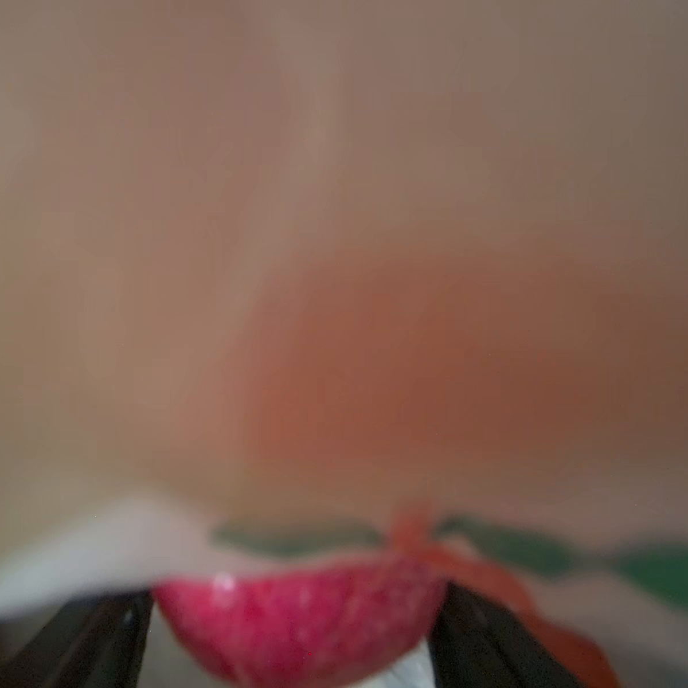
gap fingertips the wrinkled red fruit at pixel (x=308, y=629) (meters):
0.032
